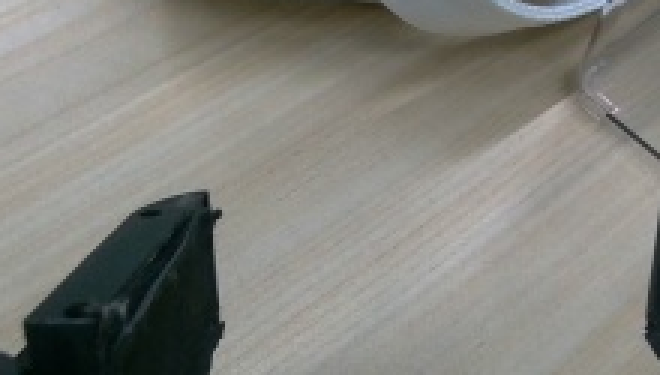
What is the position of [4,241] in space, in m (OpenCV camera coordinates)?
(-0.072, 0.012, 0.151)

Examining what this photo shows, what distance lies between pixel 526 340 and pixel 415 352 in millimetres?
23

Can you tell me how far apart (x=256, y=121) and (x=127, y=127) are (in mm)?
32

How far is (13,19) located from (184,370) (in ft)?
0.46

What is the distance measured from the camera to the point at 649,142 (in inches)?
6.14

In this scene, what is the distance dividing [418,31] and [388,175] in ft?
0.16

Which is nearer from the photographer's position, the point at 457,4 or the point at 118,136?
the point at 457,4

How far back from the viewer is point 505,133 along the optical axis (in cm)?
16.0

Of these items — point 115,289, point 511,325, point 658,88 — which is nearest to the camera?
point 115,289

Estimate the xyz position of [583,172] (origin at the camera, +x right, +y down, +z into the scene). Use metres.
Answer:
(0.062, -0.004, 0.153)

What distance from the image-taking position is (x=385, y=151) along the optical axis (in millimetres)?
159

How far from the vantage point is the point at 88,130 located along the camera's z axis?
0.17 meters

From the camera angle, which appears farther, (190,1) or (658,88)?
(190,1)

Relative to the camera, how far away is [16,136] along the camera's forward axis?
6.53 inches

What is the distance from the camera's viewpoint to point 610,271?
0.458ft

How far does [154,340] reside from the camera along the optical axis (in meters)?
0.08

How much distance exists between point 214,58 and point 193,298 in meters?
0.10

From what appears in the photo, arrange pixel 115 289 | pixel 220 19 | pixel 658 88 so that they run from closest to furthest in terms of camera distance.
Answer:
1. pixel 115 289
2. pixel 658 88
3. pixel 220 19

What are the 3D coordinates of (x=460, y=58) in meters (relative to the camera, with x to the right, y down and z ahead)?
(0.036, -0.035, 0.174)

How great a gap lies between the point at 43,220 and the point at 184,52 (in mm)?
57

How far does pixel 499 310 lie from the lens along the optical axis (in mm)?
136

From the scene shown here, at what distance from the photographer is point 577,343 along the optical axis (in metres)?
0.13

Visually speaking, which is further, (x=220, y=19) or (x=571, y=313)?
(x=220, y=19)
